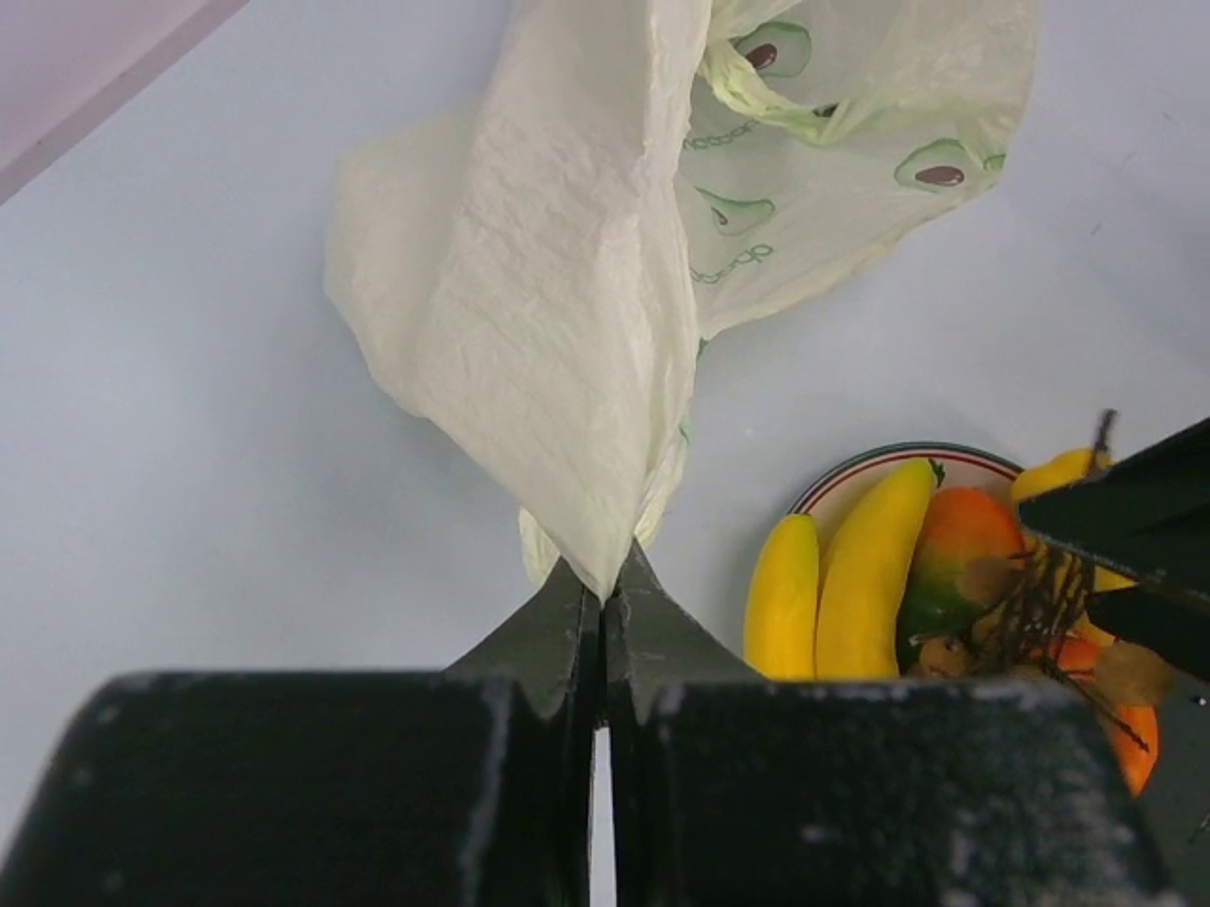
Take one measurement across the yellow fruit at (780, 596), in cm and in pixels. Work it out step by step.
True size: about 3.2 cm
Edges: (750, 595), (818, 598)
Apparent size = sqrt((818 - 750)^2 + (598 - 595)^2) = 68 px
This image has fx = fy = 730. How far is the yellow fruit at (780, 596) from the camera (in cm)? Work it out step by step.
Depth = focal length * true size / apparent size = 730 * 3.2 / 68 = 34.4 cm
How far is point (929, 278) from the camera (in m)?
0.450
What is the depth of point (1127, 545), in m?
0.217
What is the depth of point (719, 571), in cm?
40.4
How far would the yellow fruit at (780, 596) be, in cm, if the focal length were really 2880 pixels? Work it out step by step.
Depth = focal length * true size / apparent size = 2880 * 3.2 / 68 = 135.5 cm
